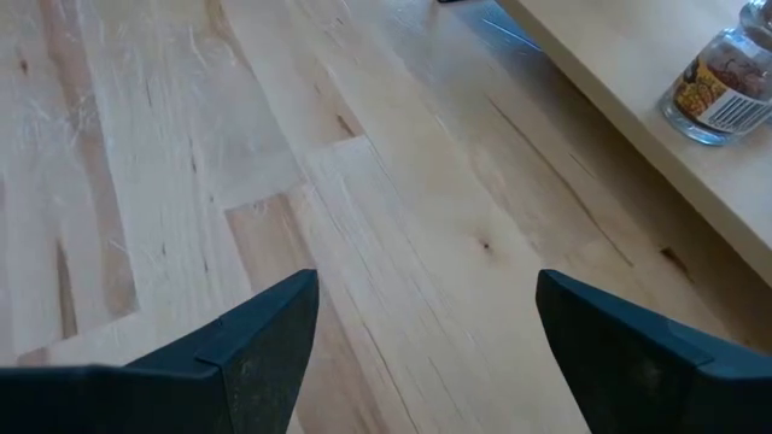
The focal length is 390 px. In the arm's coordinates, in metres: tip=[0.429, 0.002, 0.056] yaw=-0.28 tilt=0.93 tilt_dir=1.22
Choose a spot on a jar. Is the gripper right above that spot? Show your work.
Jar: pixel (717, 101)
Where the gripper would land: (401, 347)
Offset right in the picture ≈ 0.136 m
Offset up in the picture ≈ 0.095 m
Picture right, in the arm's axes = (cos(yaw), sin(yaw)) = (cos(-0.28), sin(-0.28)) = (0.961, -0.276)
Picture up, in the arm's axes = (-sin(yaw), cos(yaw)) = (0.276, 0.961)
Move = offset right × picture right + offset up × picture up = 0.136 × (0.961, -0.276) + 0.095 × (0.276, 0.961) = (0.157, 0.054) m
New position = tip + move = (0.429, 0.002) + (0.157, 0.054) = (0.586, 0.056) m
Distance to move = √(0.157² + 0.054²) = 0.166 m
Lined up (within 0.02 m)? 0.166 ≥ 0.02, so no
